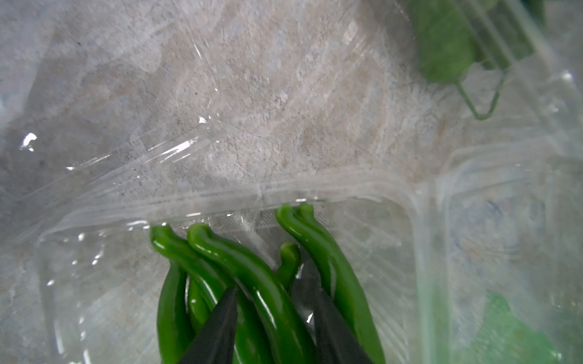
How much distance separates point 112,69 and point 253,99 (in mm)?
84

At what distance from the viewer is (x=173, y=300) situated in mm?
103

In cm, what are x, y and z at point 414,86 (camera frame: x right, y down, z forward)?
(7.9, -5.3, 12.1)

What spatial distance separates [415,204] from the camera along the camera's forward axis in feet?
0.413

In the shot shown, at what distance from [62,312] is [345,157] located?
7.87 inches

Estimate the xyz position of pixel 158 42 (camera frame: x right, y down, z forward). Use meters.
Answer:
(-0.071, -0.076, 0.118)

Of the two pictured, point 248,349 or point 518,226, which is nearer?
point 248,349

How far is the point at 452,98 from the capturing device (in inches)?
4.78

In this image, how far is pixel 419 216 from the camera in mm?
127

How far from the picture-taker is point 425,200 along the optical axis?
126mm

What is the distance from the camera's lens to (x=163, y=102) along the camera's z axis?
0.121 meters

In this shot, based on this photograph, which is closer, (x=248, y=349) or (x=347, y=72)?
(x=248, y=349)

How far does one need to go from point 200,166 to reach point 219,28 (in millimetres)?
76

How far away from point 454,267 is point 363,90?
0.118 m

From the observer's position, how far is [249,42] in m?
0.119

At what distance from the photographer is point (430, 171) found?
124 millimetres

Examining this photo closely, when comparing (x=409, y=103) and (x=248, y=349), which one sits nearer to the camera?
(x=248, y=349)
